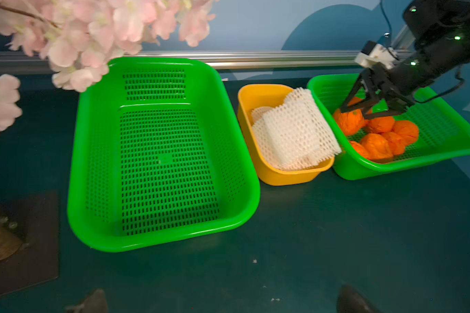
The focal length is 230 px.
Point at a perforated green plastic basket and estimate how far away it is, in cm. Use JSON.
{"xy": [165, 179], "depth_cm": 43.0}
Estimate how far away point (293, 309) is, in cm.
35.2
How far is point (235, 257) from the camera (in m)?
0.381
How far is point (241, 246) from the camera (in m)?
0.393
